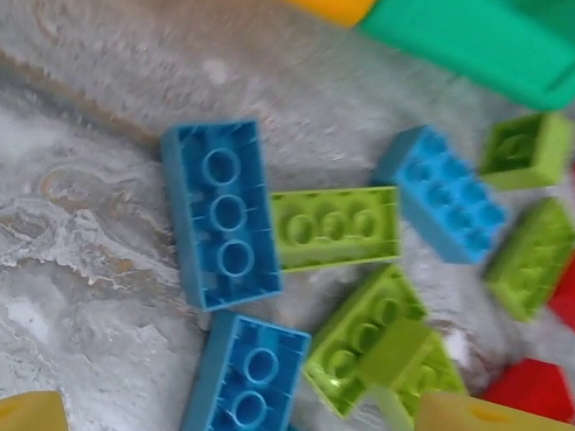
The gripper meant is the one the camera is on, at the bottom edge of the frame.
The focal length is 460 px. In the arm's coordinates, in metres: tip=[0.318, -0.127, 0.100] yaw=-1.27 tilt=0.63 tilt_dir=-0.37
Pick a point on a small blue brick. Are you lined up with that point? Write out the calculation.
Small blue brick: pixel (450, 206)
Going straight down, the gripper lands at: (144, 346)
Offset right in the picture ~ 0.129 m
Offset up in the picture ~ 0.056 m
Picture right, in the arm's axes = (cos(yaw), sin(yaw)) = (cos(-1.27), sin(-1.27)) = (0.296, -0.955)
Picture up, in the arm's axes = (-sin(yaw), cos(yaw)) = (0.955, 0.296)
Move = offset right * picture right + offset up * picture up = 0.129 * (0.296, -0.955) + 0.056 * (0.955, 0.296) = (0.092, -0.107) m
Goal = tip + move = (0.318, -0.127) + (0.092, -0.107) = (0.410, -0.234) m
Length of the move = sqrt(0.092**2 + (-0.107)**2) = 0.141 m
Lined up (within 0.02 m)? 0.141 >= 0.02, so no
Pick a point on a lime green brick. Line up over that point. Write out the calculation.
Lime green brick: pixel (325, 227)
Going straight down, the gripper lands at: (144, 346)
Offset right in the picture ~ 0.071 m
Offset up in the picture ~ 0.046 m
Picture right, in the arm's axes = (cos(yaw), sin(yaw)) = (cos(-1.27), sin(-1.27)) = (0.296, -0.955)
Picture up, in the arm's axes = (-sin(yaw), cos(yaw)) = (0.955, 0.296)
Move = offset right * picture right + offset up * picture up = 0.071 * (0.296, -0.955) + 0.046 * (0.955, 0.296) = (0.065, -0.054) m
Goal = tip + move = (0.318, -0.127) + (0.065, -0.054) = (0.383, -0.181) m
Length of the move = sqrt(0.065**2 + (-0.054)**2) = 0.085 m
Lined up before moving (within 0.02 m)? 0.085 >= 0.02, so no
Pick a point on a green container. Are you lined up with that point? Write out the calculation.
Green container: pixel (514, 27)
Going straight down, the gripper lands at: (144, 346)
Offset right in the picture ~ 0.139 m
Offset up in the picture ~ 0.127 m
Picture right, in the arm's axes = (cos(yaw), sin(yaw)) = (cos(-1.27), sin(-1.27)) = (0.296, -0.955)
Picture up, in the arm's axes = (-sin(yaw), cos(yaw)) = (0.955, 0.296)
Move = offset right * picture right + offset up * picture up = 0.139 * (0.296, -0.955) + 0.127 * (0.955, 0.296) = (0.162, -0.095) m
Goal = tip + move = (0.318, -0.127) + (0.162, -0.095) = (0.480, -0.222) m
Length of the move = sqrt(0.162**2 + (-0.095)**2) = 0.188 m
Lined up (within 0.02 m)? 0.188 >= 0.02, so no
